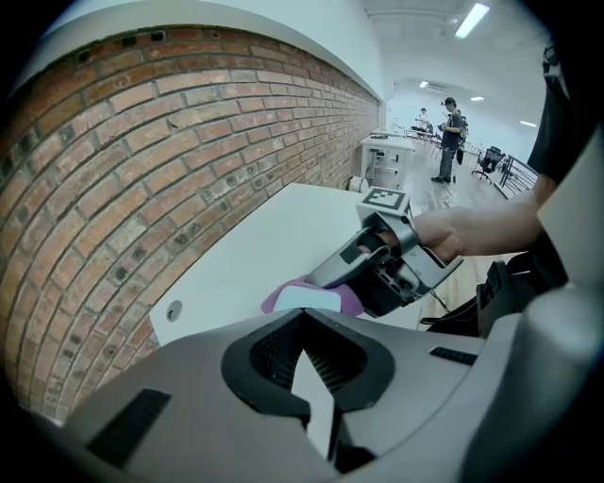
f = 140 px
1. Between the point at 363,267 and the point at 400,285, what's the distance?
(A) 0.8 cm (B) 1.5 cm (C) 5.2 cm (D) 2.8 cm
C
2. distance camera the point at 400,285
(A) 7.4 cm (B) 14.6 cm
B
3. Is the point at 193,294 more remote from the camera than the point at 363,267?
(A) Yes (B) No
A
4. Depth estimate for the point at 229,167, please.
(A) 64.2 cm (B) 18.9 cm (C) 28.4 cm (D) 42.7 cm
D
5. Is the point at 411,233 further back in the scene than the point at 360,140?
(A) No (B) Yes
A
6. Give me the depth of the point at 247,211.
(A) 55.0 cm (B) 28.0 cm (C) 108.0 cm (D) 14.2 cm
A
